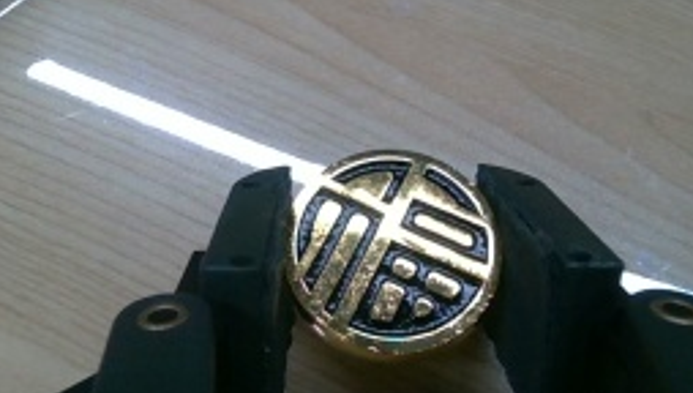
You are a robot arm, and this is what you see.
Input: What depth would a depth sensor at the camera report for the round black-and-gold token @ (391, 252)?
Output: Looks like 0.086 meters.
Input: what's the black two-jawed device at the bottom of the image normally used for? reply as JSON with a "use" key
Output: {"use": "gripping and holding objects"}
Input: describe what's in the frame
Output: A black two-jaw gripper is at a round gold-and-black piece with a raised design, above a light wood-grain surface with a bright white streak across it.
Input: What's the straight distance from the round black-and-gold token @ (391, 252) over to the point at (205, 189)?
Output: About 0.054 meters apart.
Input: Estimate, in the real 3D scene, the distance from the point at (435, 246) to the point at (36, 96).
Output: Roughly 0.102 meters in a straight line.
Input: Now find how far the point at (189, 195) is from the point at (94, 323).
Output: Around 0.031 meters, point to point.
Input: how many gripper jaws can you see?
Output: Two jaws
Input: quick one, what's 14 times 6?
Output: 14 times 6 is 84.
